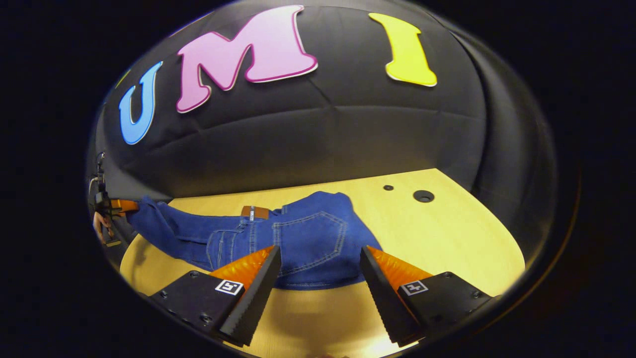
**Question:** How far is it from the point at column 262, row 67 over to the point at column 340, row 290?
1. 238 mm
2. 481 mm
**Answer:** 2

**Question:** Which of the point at column 289, row 279 and the point at column 408, row 106 is the camera farther from?
1. the point at column 408, row 106
2. the point at column 289, row 279
**Answer:** 1

**Question:** Guess how far the point at column 258, row 113 is from the lens.
1. 309 mm
2. 616 mm
3. 2440 mm
4. 1226 mm
**Answer:** 1

**Question:** what is distance of the point at column 262, row 67 to the camera
1. 458 mm
2. 235 mm
**Answer:** 2

